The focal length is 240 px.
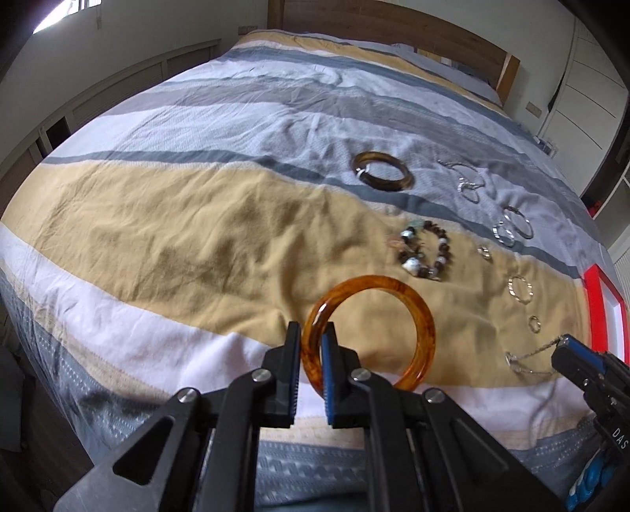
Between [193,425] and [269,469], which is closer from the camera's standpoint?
[193,425]

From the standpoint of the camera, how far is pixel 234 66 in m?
0.625

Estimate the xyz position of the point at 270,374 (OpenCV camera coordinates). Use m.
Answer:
(-0.014, 0.038, 0.077)

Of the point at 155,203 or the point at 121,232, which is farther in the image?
the point at 155,203

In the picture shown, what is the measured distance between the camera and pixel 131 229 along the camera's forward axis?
0.189 metres

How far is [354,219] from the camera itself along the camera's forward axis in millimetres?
216

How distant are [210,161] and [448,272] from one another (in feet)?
0.920

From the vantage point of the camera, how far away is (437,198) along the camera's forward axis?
0.257 m

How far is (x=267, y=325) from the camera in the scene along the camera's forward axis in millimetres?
158

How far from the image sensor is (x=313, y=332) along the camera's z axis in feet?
0.374

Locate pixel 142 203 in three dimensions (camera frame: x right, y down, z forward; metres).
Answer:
(-0.184, -0.067, 0.210)

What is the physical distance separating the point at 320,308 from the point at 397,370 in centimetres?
8.0

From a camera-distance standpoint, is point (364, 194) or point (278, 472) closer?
point (278, 472)

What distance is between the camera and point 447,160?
0.326 m

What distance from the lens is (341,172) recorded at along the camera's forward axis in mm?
264

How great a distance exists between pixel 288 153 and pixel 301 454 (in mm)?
293

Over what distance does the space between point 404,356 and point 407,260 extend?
3.26 inches

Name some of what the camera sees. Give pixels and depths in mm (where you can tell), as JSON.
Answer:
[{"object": "red-edged tray", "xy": [603, 303]}, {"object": "amber bangle", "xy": [394, 315]}, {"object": "striped bedspread", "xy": [158, 244], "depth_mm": 183}]
